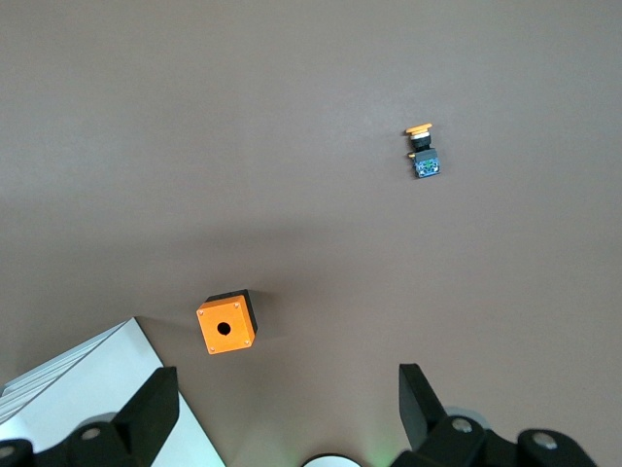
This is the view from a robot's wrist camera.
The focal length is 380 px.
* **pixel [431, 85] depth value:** 57.4 cm
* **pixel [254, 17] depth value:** 56.5 cm
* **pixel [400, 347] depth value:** 65.6 cm
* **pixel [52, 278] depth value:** 65.5 cm
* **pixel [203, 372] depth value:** 67.7 cm
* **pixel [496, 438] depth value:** 10.7 cm
